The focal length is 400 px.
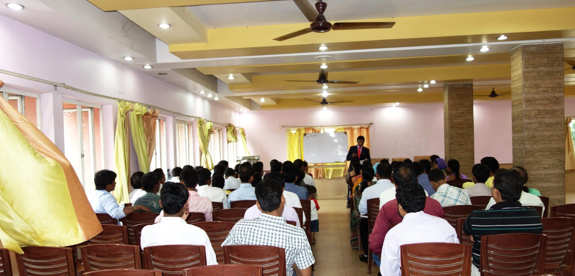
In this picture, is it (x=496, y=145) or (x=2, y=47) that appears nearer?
(x=2, y=47)

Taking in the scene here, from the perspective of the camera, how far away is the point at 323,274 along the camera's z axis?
14.0 ft

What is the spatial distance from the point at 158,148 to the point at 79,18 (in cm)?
412

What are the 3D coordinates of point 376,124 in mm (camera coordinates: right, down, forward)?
(2951, -448, 13211)

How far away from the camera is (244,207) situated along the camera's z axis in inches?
166

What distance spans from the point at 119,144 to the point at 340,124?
870 centimetres

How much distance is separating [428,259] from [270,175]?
7.77 ft

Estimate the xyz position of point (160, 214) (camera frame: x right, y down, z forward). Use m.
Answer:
(-0.85, 0.52, 2.68)

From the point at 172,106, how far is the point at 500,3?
5.86m

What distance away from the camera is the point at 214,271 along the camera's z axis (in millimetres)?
1792

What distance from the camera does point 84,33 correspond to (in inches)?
168

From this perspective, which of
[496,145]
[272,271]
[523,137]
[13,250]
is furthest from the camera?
[496,145]

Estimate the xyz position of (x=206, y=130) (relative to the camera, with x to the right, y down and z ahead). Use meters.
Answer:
(-1.95, -0.18, 9.61)

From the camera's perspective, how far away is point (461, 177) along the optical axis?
21.8 ft

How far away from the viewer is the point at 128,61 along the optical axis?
5.62 meters

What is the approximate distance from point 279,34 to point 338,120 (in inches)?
326

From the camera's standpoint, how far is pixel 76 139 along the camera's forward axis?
5.29 metres

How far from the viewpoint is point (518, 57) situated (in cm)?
569

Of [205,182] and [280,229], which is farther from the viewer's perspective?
[205,182]

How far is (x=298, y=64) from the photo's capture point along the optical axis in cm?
689

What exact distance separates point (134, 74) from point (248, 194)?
3.14m

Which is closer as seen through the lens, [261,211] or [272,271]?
[272,271]

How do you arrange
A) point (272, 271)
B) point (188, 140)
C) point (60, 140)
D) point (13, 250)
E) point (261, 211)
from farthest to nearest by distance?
1. point (188, 140)
2. point (60, 140)
3. point (261, 211)
4. point (272, 271)
5. point (13, 250)
